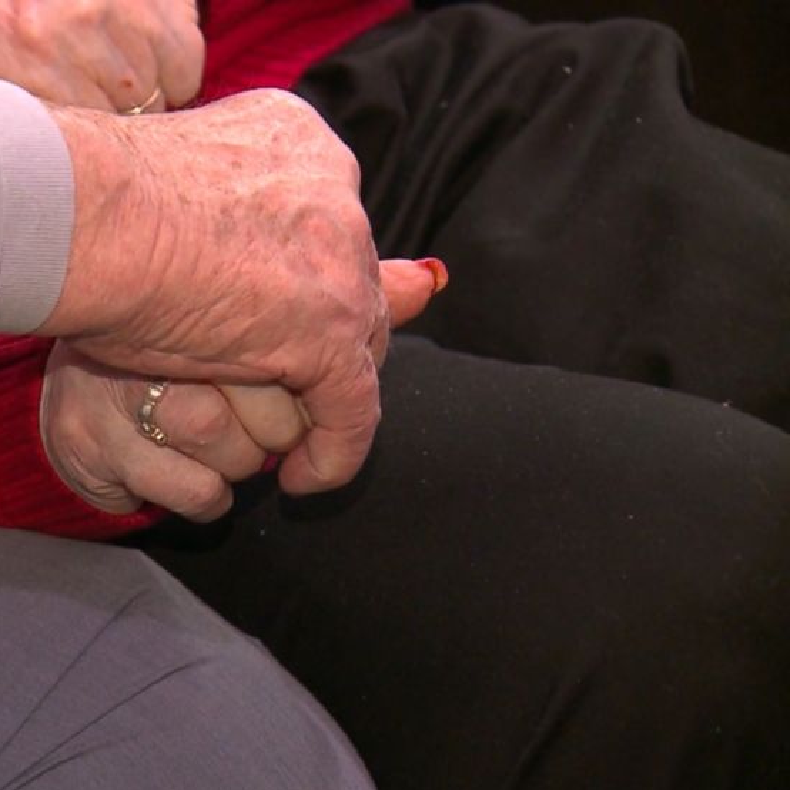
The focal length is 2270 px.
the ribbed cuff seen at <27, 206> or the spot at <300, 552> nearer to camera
The ribbed cuff seen at <27, 206>
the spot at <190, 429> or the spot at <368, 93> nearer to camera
The spot at <190, 429>
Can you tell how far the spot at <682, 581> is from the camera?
81.8 cm
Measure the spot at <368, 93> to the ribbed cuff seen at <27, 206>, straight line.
32.1 cm
